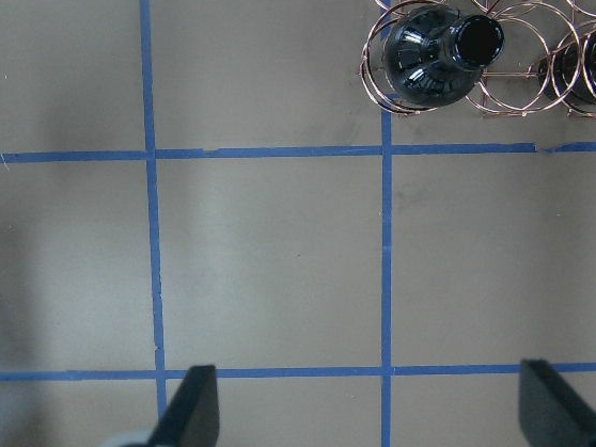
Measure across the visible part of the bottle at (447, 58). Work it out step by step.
Actual span ≈ 6.8 cm
Edge pixels: (405, 16), (473, 84)
Span in pixels = √((473 − 405)² + (84 − 16)²) = 96 px
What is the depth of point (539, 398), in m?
0.130
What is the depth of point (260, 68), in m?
0.505
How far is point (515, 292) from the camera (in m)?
0.530
